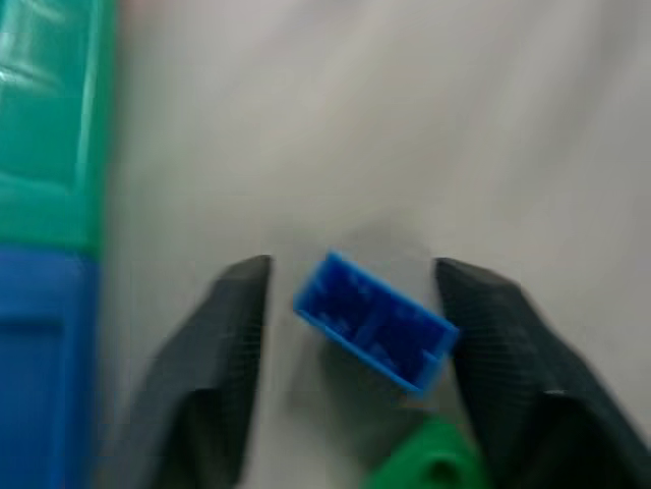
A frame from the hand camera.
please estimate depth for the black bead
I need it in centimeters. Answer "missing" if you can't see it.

missing

Find a small blue studded plastic brick and give the pixel. Answer "missing" if you can't see it.

(374, 323)

